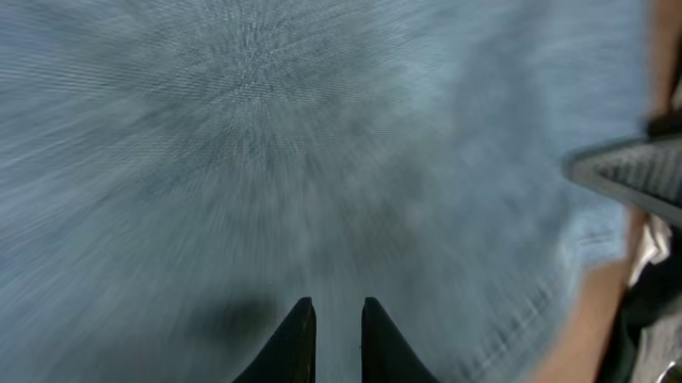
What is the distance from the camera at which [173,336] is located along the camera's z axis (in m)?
0.108

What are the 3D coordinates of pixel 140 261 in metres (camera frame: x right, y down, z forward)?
(-0.057, 0.020, 0.098)

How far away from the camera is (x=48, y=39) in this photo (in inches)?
3.06

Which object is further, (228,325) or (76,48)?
(228,325)

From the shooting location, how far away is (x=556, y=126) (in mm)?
227

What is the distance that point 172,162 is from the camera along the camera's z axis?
9.8 cm

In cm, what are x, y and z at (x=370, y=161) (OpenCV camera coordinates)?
(1.2, -1.3, 14.0)

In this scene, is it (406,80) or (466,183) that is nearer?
(406,80)

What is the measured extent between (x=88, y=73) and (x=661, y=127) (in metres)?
0.257

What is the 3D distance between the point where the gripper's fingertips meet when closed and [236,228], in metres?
0.044

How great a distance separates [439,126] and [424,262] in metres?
0.067

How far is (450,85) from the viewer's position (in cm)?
15.9

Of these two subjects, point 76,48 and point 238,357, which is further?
point 238,357

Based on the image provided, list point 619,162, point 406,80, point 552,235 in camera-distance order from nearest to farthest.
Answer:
point 406,80 < point 619,162 < point 552,235

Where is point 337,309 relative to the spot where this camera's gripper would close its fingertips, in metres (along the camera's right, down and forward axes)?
(-0.001, 0.015, 0.050)

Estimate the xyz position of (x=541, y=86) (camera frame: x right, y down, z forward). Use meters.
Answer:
(0.121, -0.064, 0.206)

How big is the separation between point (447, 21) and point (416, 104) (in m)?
0.039

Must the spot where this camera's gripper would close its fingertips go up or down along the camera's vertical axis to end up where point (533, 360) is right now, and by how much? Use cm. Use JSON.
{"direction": "down", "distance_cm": 10.6}

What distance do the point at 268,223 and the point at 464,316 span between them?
0.477 ft

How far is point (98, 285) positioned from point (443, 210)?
0.472ft

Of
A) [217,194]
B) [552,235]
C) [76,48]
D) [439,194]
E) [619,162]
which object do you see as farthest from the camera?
[552,235]

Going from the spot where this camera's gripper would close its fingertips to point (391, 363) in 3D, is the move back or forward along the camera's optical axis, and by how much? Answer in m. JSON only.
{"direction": "back", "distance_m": 0.035}

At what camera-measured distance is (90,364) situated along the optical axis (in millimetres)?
96

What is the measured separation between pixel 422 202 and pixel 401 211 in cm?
1.4

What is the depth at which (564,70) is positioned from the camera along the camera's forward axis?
219 mm

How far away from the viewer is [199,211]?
4.14 inches

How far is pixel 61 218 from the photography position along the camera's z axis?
86 millimetres
